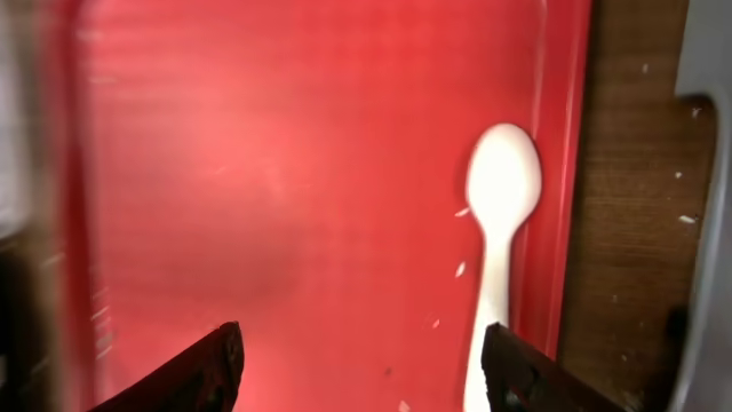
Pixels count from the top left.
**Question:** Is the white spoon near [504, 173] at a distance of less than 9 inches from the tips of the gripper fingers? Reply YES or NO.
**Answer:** YES

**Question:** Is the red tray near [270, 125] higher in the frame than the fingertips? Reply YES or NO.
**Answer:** YES

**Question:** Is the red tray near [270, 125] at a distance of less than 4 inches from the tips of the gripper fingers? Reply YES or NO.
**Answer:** NO

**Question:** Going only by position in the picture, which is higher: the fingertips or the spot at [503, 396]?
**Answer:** the fingertips

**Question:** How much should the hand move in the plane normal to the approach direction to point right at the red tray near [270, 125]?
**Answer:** 2.1 inches to the left / 1.0 inches up

